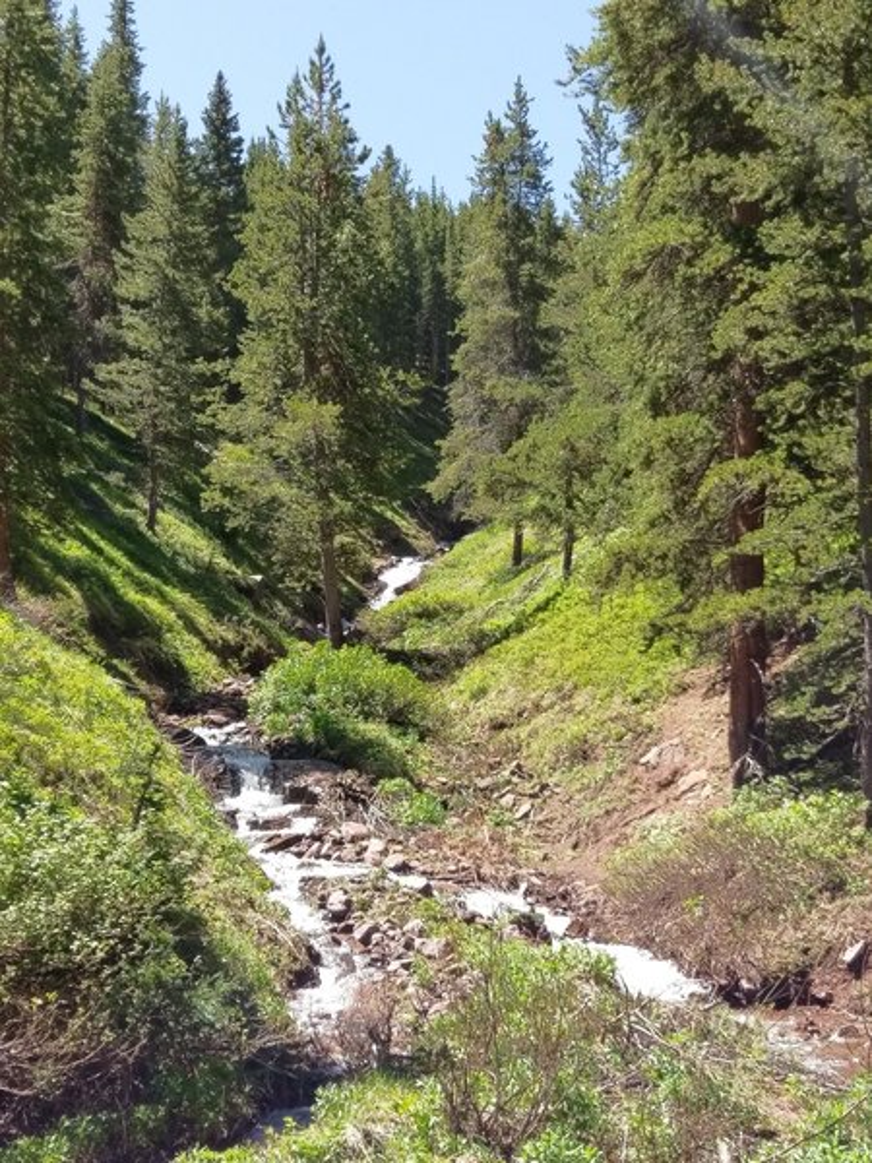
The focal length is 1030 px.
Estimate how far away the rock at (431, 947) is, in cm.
1096.9
